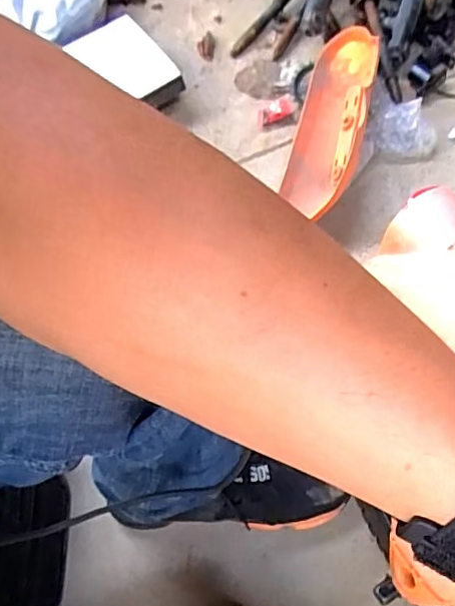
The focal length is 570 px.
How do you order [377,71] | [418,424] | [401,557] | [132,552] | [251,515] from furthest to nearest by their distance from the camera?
[377,71], [132,552], [251,515], [401,557], [418,424]

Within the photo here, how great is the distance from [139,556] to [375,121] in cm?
64.8

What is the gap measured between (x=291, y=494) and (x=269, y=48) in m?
0.71

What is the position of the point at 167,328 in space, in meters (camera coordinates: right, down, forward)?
(-0.015, 0.008, 0.158)

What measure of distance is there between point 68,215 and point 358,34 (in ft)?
2.63

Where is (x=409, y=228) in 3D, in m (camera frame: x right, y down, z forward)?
(0.116, -0.046, 0.359)

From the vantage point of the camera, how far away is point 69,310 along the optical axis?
17.0cm

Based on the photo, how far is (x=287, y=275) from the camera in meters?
0.16

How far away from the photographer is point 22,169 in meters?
0.16

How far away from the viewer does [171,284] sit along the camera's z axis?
15.4cm

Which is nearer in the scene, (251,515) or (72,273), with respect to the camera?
(72,273)

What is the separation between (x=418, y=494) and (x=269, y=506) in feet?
1.42

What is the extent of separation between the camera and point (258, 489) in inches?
22.30

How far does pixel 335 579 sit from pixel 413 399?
1.669ft

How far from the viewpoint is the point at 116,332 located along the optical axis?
6.47 inches

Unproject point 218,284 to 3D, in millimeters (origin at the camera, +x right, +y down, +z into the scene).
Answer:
(-1, -3, 153)

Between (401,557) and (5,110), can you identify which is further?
(401,557)

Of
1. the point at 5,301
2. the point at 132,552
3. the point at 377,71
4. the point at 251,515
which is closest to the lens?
the point at 5,301

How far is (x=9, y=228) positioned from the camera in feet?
0.54

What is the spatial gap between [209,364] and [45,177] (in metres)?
0.06

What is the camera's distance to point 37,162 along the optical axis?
155mm

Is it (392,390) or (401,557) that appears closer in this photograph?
(392,390)

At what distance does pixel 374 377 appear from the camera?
0.510 ft
